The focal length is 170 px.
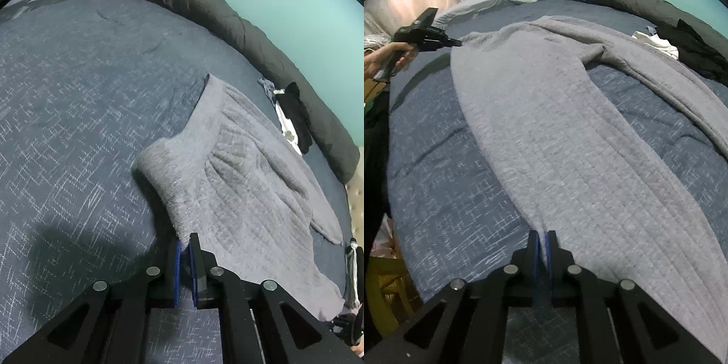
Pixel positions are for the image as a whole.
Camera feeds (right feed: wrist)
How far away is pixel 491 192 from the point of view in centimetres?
16.6

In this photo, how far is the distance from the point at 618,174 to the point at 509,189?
10.3 centimetres

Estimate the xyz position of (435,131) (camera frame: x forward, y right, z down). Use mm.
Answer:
(209, -162, -77)

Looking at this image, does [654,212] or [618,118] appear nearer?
[654,212]

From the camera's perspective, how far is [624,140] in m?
0.17

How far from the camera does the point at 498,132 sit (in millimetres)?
178

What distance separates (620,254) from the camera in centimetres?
12.7

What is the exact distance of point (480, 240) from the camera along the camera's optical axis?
14.5cm

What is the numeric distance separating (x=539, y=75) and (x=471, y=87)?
4.06 inches

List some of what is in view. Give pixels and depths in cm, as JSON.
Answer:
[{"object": "blue bed", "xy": [435, 174], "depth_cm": 17.9}, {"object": "grey trousers", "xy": [570, 157], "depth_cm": 16.2}]

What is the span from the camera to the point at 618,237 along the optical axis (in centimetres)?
13.3

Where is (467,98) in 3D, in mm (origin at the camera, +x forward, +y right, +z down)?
(208, -111, -122)

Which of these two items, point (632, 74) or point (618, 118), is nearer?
point (618, 118)

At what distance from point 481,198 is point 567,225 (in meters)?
0.09

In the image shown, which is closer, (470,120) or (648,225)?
(648,225)

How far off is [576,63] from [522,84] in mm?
90

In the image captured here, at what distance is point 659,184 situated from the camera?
0.481ft

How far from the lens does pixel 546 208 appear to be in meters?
0.14
